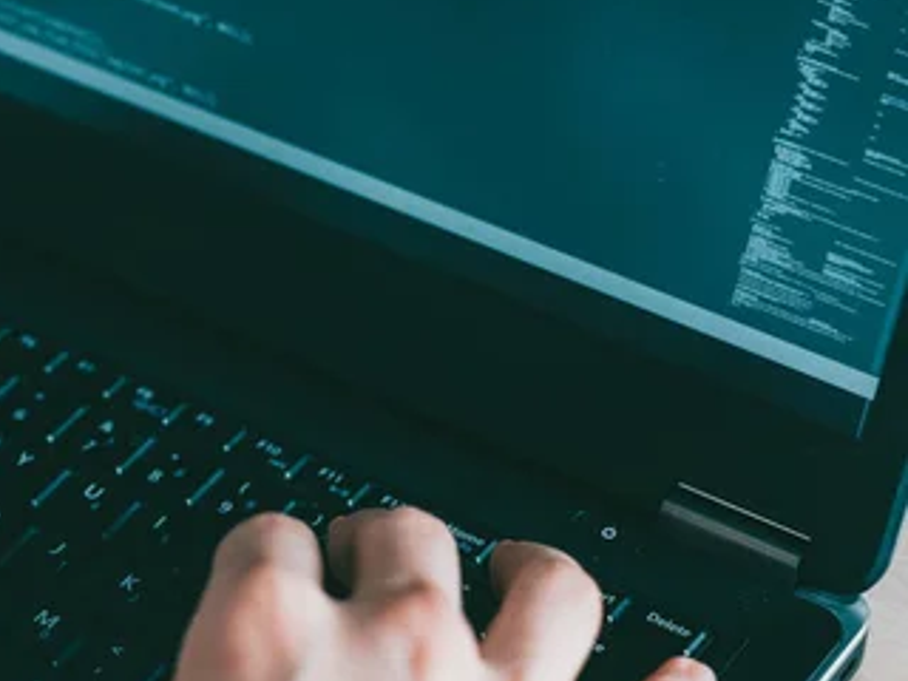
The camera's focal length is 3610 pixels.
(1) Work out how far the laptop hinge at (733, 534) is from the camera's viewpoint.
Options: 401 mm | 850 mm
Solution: 850 mm
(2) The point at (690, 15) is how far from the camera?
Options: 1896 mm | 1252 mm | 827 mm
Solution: 827 mm
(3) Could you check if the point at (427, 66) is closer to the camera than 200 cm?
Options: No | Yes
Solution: Yes
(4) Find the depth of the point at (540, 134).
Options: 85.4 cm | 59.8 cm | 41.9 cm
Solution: 85.4 cm
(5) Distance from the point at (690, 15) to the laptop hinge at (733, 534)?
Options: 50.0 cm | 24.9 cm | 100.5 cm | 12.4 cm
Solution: 12.4 cm
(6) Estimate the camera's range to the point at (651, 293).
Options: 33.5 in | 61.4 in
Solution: 33.5 in
